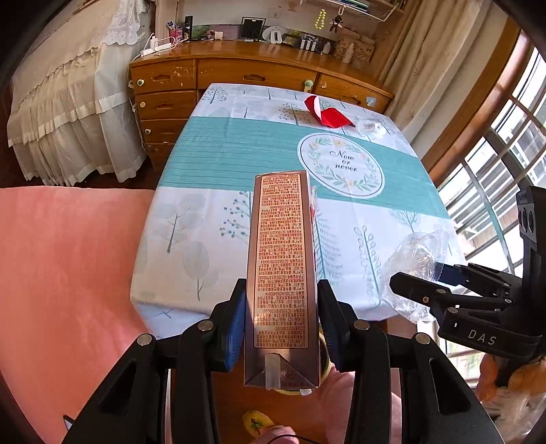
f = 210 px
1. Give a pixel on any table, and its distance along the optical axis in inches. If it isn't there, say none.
(x=238, y=150), 14.9 in
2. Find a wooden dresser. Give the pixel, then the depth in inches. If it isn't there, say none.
(x=238, y=79), 26.3 in
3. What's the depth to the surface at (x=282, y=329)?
Its depth is about 3.7 in.
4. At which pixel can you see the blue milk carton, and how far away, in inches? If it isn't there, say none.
none
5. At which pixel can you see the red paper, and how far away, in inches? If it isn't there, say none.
(x=329, y=114), 20.2 in
